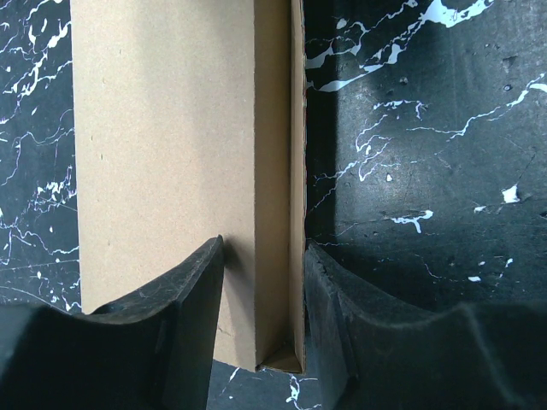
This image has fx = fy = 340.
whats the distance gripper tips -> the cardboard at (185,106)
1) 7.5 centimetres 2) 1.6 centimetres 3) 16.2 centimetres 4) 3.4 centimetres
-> 1
